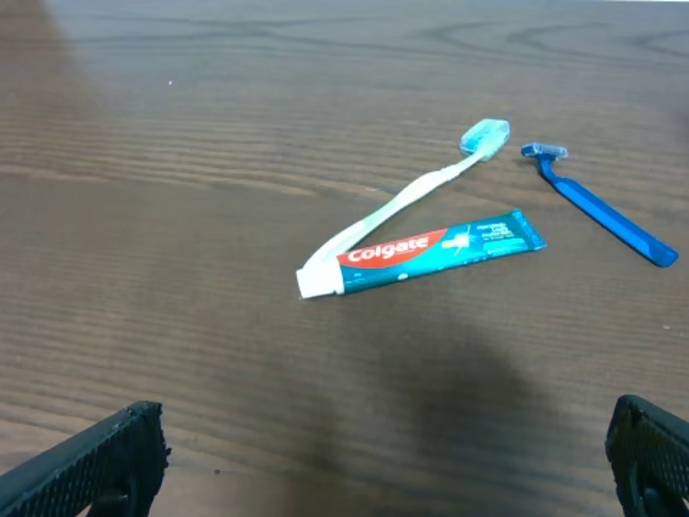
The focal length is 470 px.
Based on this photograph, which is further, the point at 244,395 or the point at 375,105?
the point at 375,105

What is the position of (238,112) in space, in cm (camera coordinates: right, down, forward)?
(-8.9, -12.3, 40.1)

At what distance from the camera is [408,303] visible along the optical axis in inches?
10.21

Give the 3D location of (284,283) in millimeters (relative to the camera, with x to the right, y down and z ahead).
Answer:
(-34, 15, 277)

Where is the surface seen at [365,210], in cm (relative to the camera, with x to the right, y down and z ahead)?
(1.4, -3.2, 31.1)

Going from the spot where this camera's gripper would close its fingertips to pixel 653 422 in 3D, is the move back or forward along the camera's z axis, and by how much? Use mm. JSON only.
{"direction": "back", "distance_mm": 20}

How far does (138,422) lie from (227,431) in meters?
0.140

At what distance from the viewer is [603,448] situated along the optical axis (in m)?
0.200

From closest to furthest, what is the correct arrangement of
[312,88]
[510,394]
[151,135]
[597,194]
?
[510,394]
[597,194]
[151,135]
[312,88]

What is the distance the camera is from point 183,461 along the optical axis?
215 mm

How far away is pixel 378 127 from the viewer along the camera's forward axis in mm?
371

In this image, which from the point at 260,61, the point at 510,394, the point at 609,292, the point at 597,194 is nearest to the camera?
the point at 510,394

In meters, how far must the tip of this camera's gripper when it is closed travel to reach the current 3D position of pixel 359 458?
0.126

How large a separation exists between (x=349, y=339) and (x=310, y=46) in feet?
1.120

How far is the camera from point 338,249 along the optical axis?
10.94 inches

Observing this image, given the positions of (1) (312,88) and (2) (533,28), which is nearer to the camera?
(1) (312,88)

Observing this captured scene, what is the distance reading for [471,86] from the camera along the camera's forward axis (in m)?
0.399

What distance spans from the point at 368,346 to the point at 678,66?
393 millimetres

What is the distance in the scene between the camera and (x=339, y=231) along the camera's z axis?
0.984 ft

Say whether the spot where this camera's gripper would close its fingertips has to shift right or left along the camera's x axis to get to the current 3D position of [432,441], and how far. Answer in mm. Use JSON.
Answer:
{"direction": "right", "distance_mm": 35}

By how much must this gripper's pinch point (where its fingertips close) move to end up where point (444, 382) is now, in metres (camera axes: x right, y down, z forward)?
(0.044, 0.027, 0.132)

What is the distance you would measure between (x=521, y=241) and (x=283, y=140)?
20.0 centimetres

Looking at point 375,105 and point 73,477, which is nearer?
point 73,477

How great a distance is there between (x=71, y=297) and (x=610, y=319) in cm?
30.7

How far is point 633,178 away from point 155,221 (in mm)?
328

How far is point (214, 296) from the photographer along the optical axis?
275mm

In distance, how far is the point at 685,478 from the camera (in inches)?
2.56
